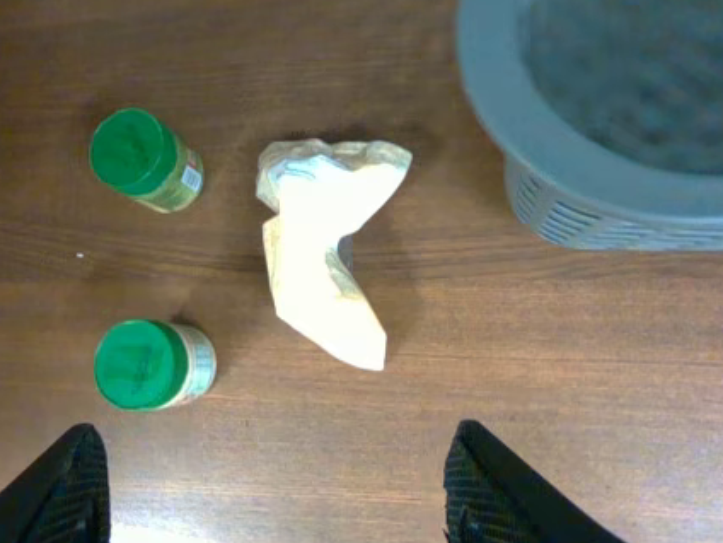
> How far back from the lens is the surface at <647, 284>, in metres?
About 0.431 m
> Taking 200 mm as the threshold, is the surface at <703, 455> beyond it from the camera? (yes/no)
Yes
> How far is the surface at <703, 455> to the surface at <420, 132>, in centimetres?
About 31.7 cm
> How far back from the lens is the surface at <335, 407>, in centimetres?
About 44.8 cm
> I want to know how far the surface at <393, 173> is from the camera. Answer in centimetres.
About 42.7 cm
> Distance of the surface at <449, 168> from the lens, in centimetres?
About 46.7 cm
